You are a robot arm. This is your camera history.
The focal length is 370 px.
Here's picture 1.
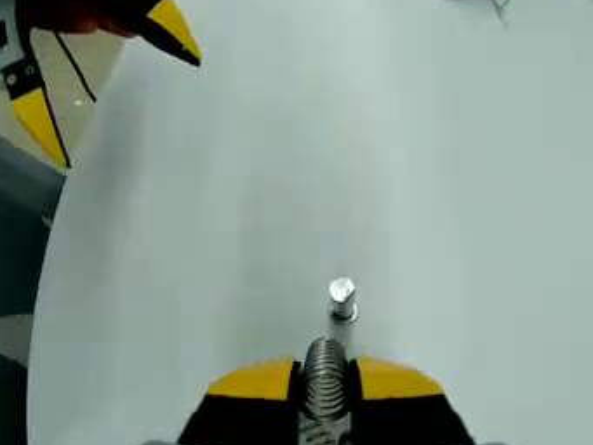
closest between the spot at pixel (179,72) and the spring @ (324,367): spring @ (324,367)
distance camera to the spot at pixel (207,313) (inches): 8.7
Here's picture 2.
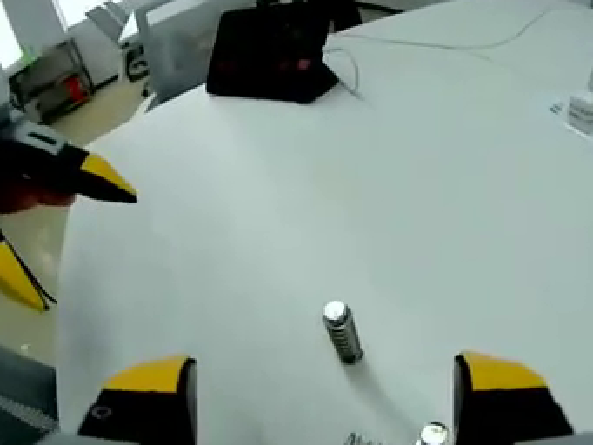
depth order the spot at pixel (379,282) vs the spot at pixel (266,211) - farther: spot at pixel (266,211)
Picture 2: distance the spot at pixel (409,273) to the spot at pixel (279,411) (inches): 5.1
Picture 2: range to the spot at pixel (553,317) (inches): 7.6
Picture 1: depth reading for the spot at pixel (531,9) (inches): 11.9
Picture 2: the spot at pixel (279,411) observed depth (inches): 8.1
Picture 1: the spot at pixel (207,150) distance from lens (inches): 10.7
